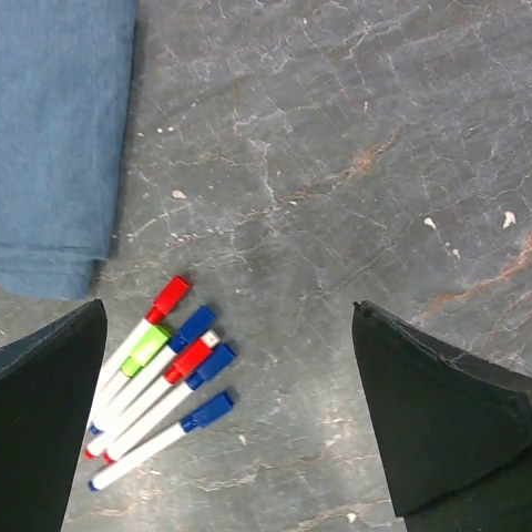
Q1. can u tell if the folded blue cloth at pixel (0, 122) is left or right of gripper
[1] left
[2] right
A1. [1]

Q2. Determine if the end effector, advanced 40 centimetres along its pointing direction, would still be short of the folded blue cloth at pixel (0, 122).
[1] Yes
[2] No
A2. [2]

